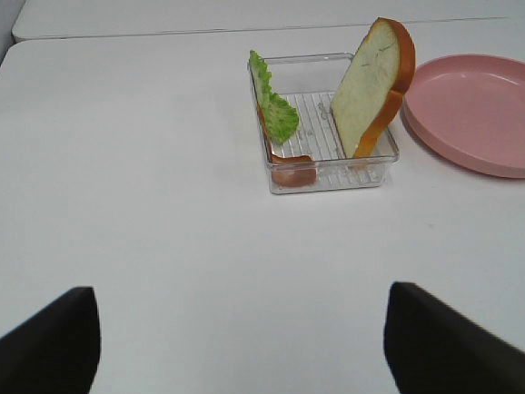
Would the lettuce remain out ahead of the end effector after it moves 0.9m forward? Return a boolean. -> false
Lateral shift needed to align the end effector with the lettuce, in metres? A rough figure will do. Tell me briefly. -> Something like 0.05m to the right.
